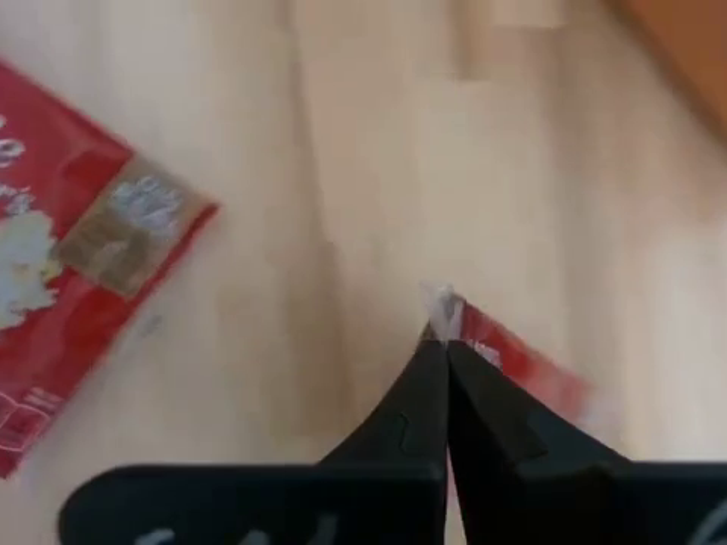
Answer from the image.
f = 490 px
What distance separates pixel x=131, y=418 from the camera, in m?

0.174 m, roughly.

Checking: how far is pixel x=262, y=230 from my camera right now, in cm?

Pixel x=262, y=230 sits about 19.0 cm away.

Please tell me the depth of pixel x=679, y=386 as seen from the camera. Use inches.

It's roughly 10.0 in from the lens.

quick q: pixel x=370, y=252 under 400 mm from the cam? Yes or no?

Yes.

